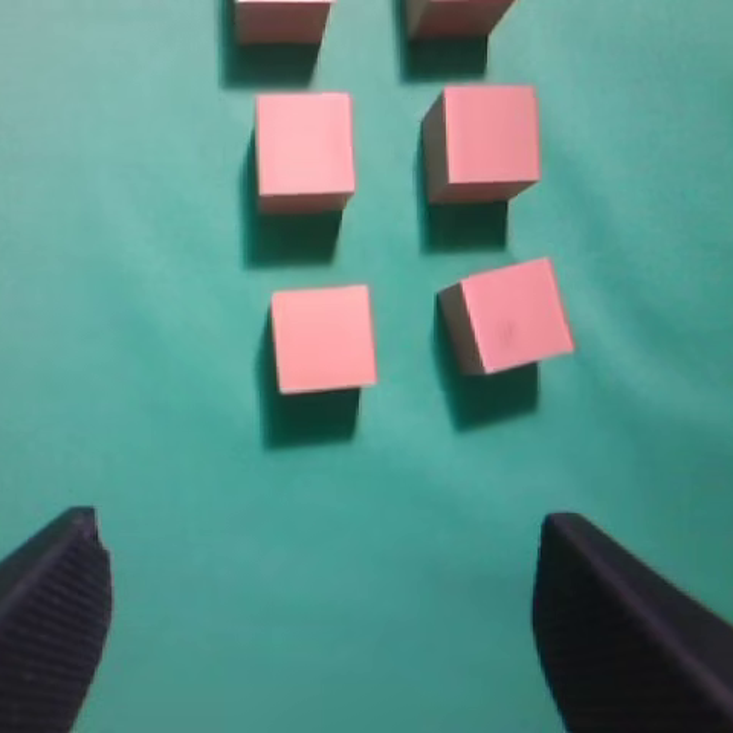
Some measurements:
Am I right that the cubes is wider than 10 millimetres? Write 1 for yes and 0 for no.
1
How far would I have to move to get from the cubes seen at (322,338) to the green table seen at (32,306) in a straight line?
It comes to 98 millimetres.
